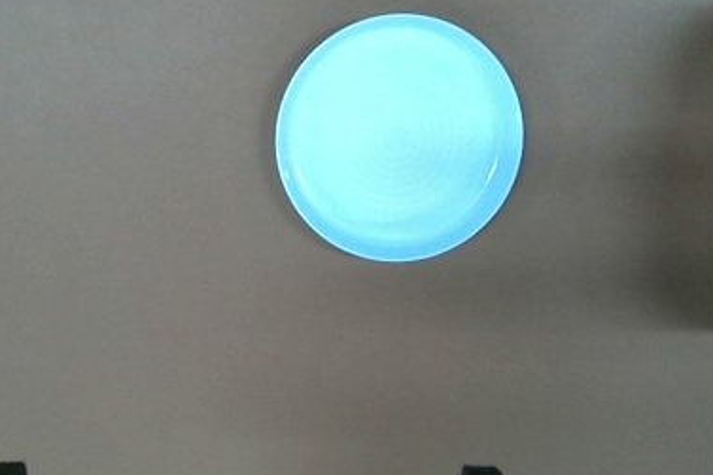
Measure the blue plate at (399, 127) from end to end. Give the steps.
Real size ≈ 18.5 cm
Edges: (277, 137), (522, 137)
Size in the image = 522 - 277 = 245 px
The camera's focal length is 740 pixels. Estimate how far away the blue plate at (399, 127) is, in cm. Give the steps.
Distance from the camera = focal length × real size / size in the image = 740 × 18.5 / 245 = 55.9 cm
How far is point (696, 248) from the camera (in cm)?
58.4
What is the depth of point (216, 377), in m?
0.611
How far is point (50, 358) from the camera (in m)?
0.610
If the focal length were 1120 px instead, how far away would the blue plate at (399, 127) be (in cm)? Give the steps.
Distance from the camera = focal length × real size / size in the image = 1120 × 18.5 / 245 = 84.6 cm
